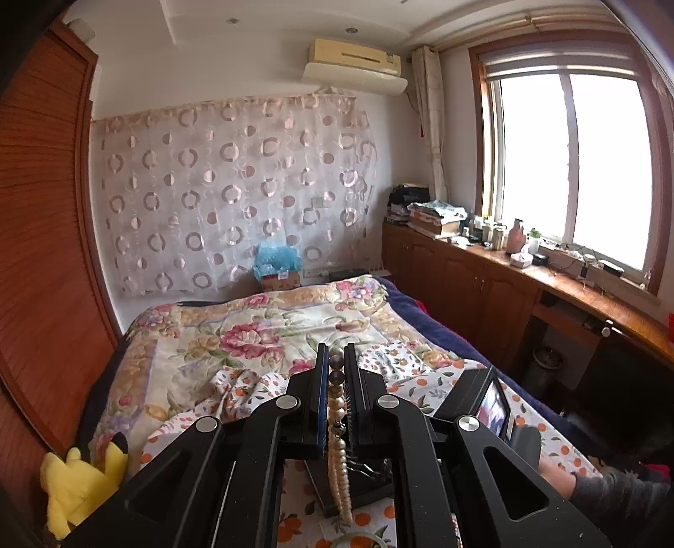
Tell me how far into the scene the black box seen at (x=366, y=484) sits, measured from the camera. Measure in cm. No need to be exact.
27cm

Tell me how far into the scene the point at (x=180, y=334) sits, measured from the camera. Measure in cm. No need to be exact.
105cm

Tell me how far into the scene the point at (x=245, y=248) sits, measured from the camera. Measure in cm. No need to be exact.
194cm

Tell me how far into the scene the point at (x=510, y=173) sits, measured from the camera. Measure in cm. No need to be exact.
149cm

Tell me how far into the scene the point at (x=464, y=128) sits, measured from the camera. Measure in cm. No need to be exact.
161cm

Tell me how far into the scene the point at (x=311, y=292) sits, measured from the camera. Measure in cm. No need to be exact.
142cm

